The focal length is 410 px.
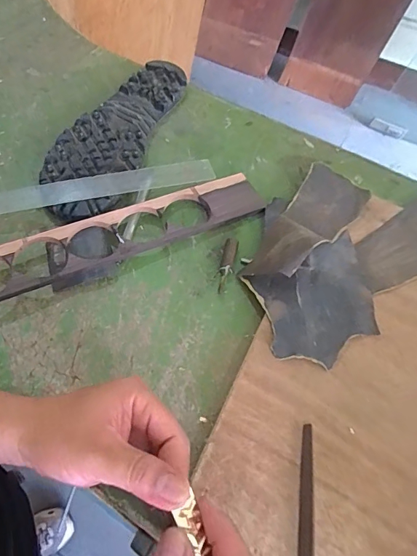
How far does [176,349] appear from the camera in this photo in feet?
1.197

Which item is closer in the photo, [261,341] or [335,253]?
[261,341]

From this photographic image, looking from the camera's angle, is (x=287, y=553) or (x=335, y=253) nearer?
(x=287, y=553)

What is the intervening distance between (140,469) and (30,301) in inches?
7.84

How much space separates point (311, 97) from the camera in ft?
7.593

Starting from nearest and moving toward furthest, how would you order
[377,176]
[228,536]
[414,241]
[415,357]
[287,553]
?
[228,536] < [287,553] < [415,357] < [414,241] < [377,176]

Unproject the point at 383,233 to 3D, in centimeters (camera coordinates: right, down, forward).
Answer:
(16.9, -4.8, 46.4)

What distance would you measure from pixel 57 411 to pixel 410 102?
8.409 ft

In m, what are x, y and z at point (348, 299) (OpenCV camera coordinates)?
(0.119, 0.017, 0.407)

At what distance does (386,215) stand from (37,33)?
1.728 ft

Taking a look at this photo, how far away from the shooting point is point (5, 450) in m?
0.248

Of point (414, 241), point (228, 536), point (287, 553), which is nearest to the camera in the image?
point (228, 536)

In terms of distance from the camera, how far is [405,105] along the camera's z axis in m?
2.324

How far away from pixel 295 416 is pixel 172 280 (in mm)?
152

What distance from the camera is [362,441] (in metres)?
0.353

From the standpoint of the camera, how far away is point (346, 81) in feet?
7.319

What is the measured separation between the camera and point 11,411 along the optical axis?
0.810 ft

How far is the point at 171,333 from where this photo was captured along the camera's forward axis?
1.216ft

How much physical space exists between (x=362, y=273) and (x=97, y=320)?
0.253m

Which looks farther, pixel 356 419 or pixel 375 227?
pixel 375 227

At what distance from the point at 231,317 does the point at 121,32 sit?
1038 millimetres

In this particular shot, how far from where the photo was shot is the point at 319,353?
0.376 metres

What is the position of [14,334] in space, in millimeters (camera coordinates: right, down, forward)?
(-169, 49, 334)
